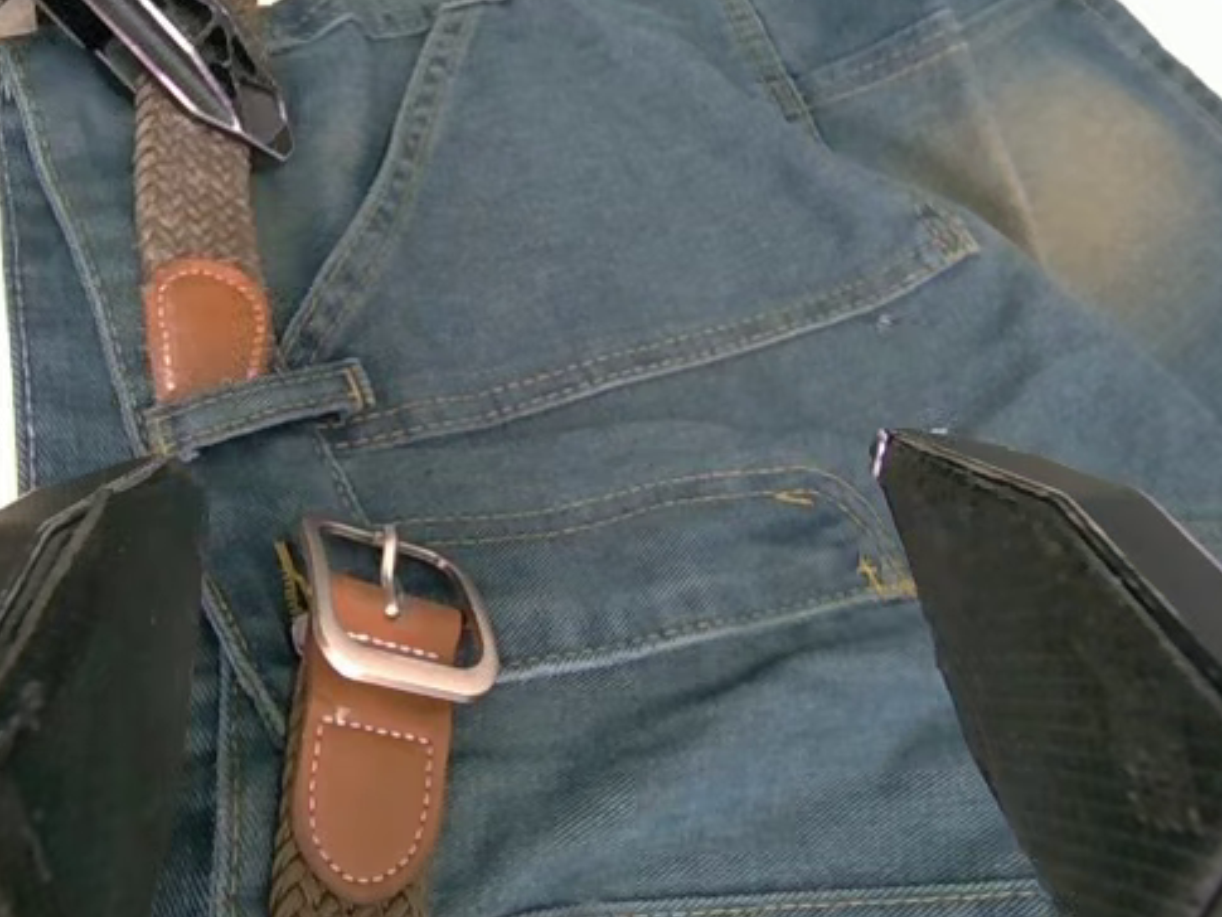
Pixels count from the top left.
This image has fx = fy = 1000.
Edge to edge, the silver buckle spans 1.4 in.
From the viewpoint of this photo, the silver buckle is 7.1 in away.
